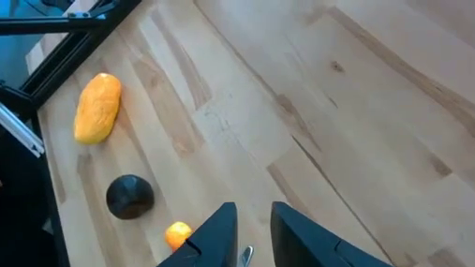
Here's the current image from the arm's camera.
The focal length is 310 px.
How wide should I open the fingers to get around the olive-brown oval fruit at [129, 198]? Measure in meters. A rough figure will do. Roughly 0.06 meters.
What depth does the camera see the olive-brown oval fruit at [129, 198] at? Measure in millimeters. Around 365 millimeters.
